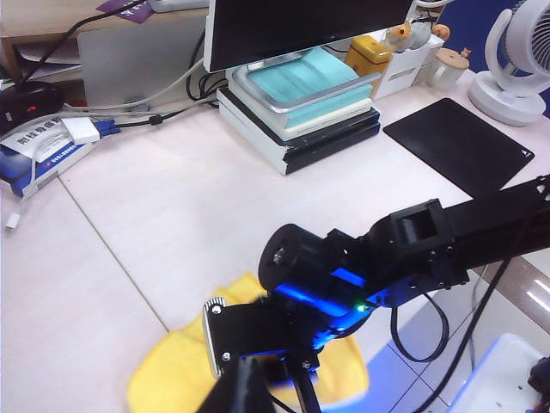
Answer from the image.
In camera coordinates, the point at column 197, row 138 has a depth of 0.740 m.
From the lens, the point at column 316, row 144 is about 0.755 m away.
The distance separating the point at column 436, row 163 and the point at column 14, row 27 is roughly 0.809 m.
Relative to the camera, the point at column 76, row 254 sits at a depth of 0.525 m.
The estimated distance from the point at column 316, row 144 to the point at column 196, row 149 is 0.228 m.
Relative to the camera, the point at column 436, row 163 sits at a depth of 0.852 m.
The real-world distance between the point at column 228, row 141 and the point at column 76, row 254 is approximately 0.342 m.
